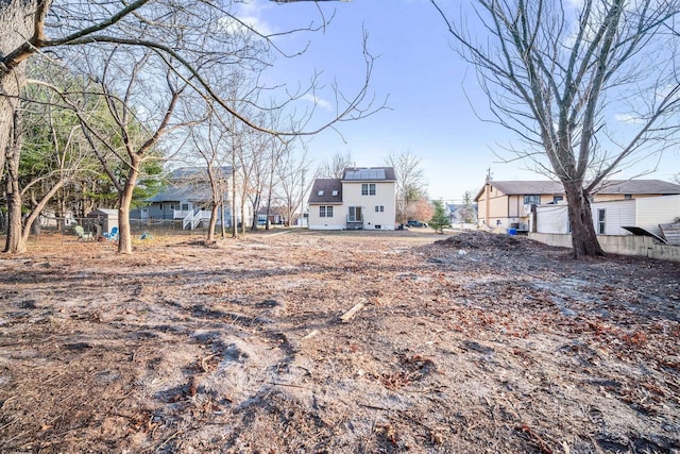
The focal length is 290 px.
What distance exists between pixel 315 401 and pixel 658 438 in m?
1.98

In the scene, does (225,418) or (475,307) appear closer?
(225,418)

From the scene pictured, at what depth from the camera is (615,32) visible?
7.58 meters

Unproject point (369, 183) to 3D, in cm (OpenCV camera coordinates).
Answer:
(278, -414, 2791)

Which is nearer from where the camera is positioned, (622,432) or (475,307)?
(622,432)

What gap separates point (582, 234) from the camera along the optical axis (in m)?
9.25

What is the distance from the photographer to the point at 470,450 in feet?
5.13

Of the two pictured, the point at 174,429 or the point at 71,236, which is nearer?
the point at 174,429

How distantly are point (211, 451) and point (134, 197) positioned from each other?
23.1 metres

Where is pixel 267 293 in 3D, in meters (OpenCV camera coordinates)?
(-1.17, 1.08, 4.73)

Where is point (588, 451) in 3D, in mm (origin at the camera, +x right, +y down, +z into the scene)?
(1321, 1193, 1563)

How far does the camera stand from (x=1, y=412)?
1777 mm

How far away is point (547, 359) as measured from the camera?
258 cm

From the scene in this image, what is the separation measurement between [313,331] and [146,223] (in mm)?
28566

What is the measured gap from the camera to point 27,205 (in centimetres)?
1667

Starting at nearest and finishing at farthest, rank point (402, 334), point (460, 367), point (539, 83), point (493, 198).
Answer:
point (460, 367), point (402, 334), point (539, 83), point (493, 198)

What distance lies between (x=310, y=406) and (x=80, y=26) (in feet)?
13.2

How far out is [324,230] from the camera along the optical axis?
28.4 meters

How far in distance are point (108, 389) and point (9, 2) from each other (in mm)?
2806

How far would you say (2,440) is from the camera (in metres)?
1.57

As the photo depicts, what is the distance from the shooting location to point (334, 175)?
41625 mm

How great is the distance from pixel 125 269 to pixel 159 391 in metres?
5.93

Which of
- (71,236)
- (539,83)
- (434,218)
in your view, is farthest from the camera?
(434,218)
